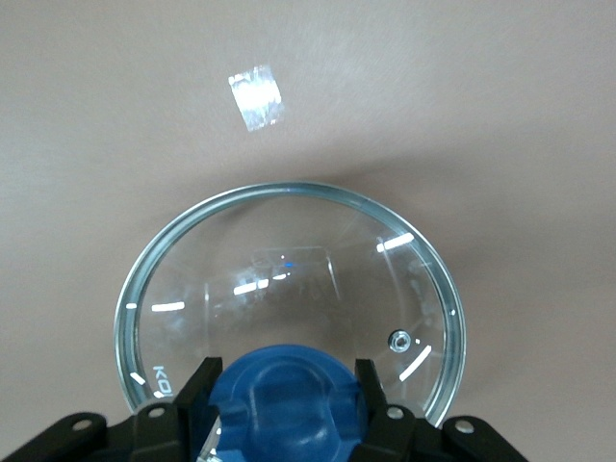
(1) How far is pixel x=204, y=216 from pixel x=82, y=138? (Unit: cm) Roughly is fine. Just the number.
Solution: 10
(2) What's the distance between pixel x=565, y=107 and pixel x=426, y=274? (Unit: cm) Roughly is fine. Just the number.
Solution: 12
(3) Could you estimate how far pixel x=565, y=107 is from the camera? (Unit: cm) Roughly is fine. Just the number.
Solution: 20
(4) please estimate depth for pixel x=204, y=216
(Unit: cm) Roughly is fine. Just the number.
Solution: 19
